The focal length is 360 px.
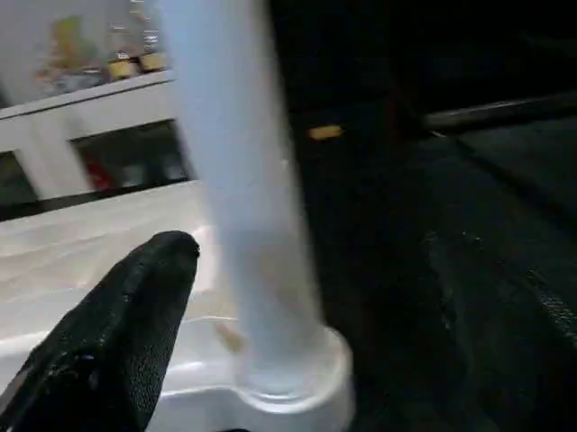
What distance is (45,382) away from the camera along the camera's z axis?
49 mm

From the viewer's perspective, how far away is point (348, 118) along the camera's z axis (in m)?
0.712

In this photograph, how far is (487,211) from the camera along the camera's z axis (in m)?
0.334

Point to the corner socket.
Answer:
(297, 387)

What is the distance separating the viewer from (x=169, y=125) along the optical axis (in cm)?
78.2
